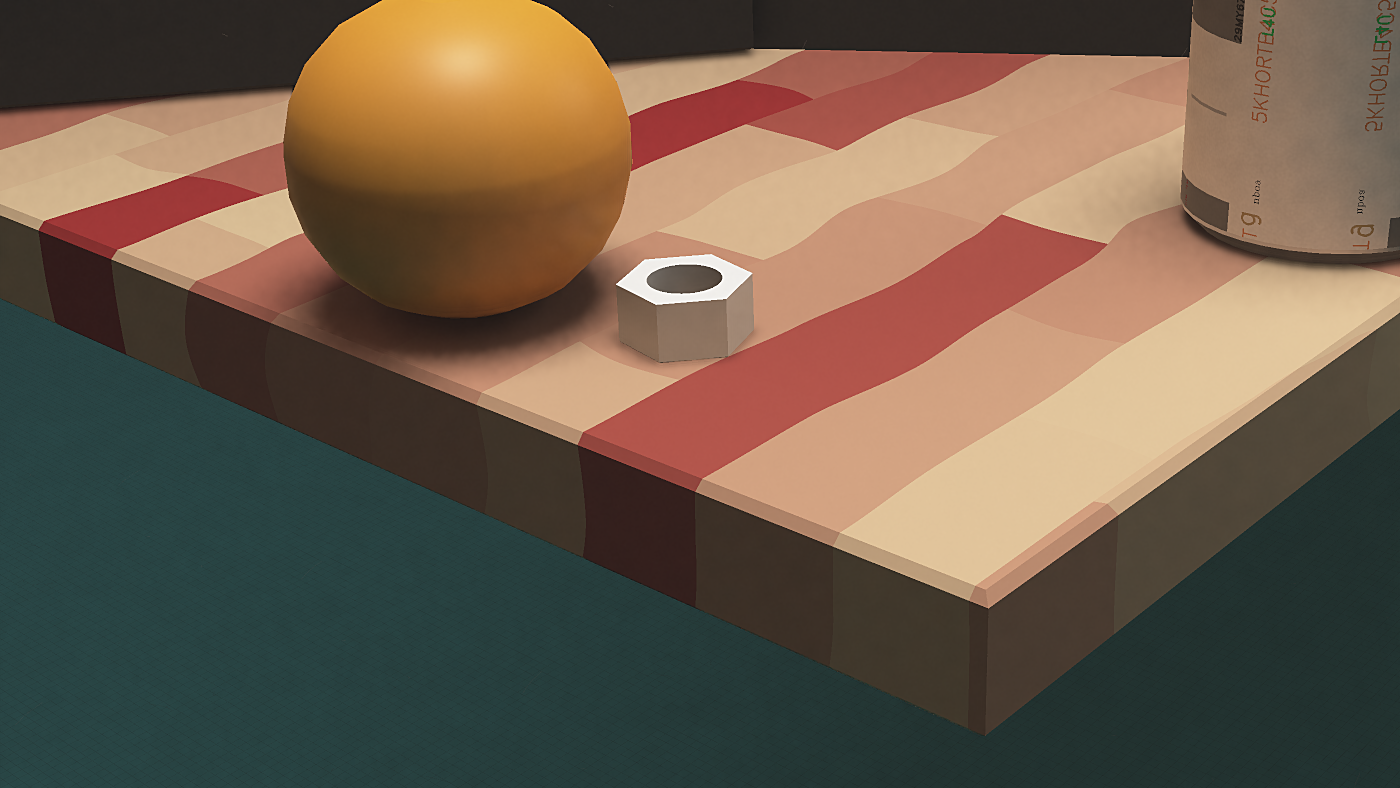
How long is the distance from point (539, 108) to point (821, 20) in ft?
0.756

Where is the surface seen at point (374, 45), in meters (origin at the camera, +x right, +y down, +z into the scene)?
(-0.068, -0.073, 0.427)

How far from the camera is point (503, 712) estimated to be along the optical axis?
1.695 meters

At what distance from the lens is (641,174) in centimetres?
54.3

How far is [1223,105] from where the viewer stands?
46.7cm

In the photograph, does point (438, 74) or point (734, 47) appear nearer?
point (438, 74)

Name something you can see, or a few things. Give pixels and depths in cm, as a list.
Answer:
- nut [685,308]: 43.1 cm

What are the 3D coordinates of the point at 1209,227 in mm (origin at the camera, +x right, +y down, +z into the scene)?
(120, -39, 482)

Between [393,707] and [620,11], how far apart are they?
1.169 metres

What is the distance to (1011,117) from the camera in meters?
0.574

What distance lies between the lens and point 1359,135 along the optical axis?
45.2 cm

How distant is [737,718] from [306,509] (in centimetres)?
56.6

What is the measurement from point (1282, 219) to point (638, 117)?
19.7 cm

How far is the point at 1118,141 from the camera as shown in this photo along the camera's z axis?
21.74 inches

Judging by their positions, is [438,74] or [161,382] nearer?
[438,74]

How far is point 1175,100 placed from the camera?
58.2 cm

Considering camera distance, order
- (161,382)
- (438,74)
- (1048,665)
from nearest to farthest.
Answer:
(1048,665) < (438,74) < (161,382)

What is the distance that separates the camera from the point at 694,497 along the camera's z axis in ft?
1.275
